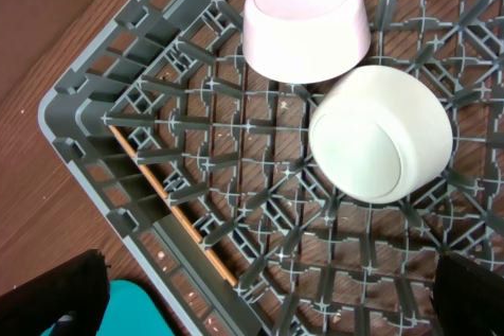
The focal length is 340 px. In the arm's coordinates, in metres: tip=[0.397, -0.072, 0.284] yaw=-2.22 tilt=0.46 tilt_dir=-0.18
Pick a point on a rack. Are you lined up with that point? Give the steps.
Rack: at (251, 241)
Spot straight below the gripper: (323, 177)
Error right in the picture ~ -0.087 m
Error up in the picture ~ -0.084 m
Picture right, in the arm's axes = (cos(yaw), sin(yaw)) = (cos(-2.22), sin(-2.22)) = (-0.605, -0.797)
Picture up, in the arm's axes = (-sin(yaw), cos(yaw)) = (0.797, -0.605)
Move = error right * picture right + error up * picture up = -0.087 * (-0.605, -0.797) + (-0.084) * (0.797, -0.605) = (-0.014, 0.120) m
Target = tip + move = (0.397, -0.072) + (-0.014, 0.120) = (0.383, 0.048) m
Distance to move = sqrt((-0.014)**2 + 0.120**2) = 0.121 m
Lined up (within 0.02 m)? 0.121 >= 0.02, so no
